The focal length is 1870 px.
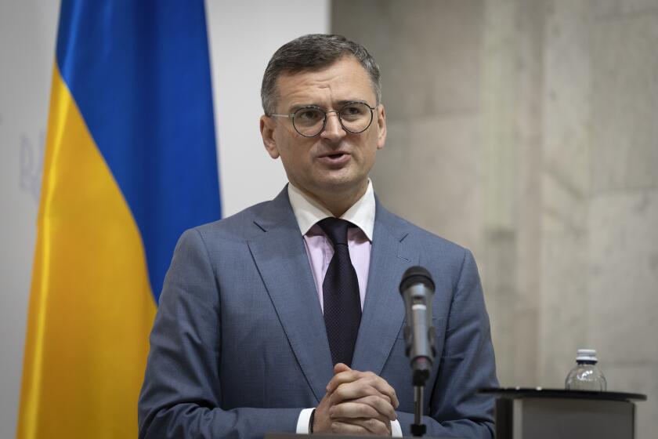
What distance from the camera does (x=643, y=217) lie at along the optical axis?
920 centimetres

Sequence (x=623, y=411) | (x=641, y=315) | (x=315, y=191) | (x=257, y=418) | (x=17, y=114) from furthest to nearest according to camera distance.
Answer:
1. (x=641, y=315)
2. (x=17, y=114)
3. (x=315, y=191)
4. (x=257, y=418)
5. (x=623, y=411)

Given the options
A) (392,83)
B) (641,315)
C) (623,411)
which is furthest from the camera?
(392,83)

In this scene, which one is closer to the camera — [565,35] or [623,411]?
[623,411]

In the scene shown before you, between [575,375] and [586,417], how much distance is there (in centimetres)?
419

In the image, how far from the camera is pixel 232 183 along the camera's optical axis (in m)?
8.23

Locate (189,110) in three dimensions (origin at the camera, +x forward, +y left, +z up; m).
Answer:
(7.79, 0.58, 0.46)

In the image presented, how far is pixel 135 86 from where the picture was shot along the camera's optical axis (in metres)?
7.55

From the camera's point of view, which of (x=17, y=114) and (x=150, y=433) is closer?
(x=150, y=433)

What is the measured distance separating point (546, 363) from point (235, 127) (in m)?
2.34

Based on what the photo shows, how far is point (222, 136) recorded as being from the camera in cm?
823

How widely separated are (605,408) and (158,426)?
5.17ft

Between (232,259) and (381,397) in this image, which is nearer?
(381,397)

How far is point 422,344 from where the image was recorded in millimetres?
4047

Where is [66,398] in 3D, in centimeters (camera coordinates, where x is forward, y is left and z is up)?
(694, 98, -67)

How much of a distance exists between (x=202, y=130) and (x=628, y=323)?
2555 millimetres

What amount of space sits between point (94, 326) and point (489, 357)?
178 cm

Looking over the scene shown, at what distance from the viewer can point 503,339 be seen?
32.4ft

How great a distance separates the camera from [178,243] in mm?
6105

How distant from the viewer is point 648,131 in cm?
918

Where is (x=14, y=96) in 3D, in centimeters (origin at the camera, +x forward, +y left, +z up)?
(764, 129, 51)

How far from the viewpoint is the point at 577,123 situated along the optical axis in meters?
9.66

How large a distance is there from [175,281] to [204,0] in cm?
248
